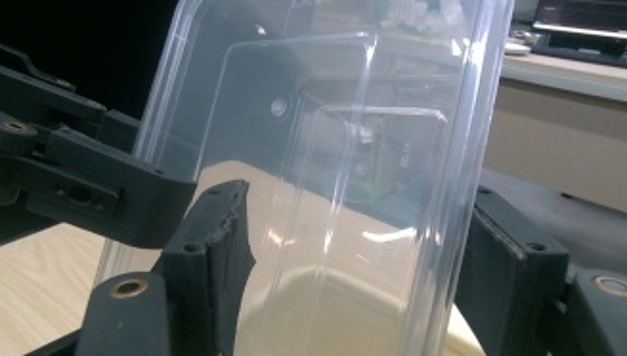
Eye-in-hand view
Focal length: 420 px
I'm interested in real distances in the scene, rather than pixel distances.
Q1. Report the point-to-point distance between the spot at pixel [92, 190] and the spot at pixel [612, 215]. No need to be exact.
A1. ~2.52 m.

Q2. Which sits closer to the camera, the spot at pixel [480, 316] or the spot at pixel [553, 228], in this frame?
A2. The spot at pixel [480, 316].

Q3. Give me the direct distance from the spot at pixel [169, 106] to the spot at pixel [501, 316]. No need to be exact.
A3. ~0.12 m.

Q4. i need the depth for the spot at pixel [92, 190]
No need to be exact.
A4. ~0.11 m.

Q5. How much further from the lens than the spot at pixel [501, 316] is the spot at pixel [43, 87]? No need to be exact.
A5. ~0.08 m.

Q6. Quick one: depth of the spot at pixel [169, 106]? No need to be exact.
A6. ~0.14 m.

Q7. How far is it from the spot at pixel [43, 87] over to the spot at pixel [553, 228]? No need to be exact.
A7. ~2.15 m.

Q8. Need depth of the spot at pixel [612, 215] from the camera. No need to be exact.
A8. ~2.09 m.

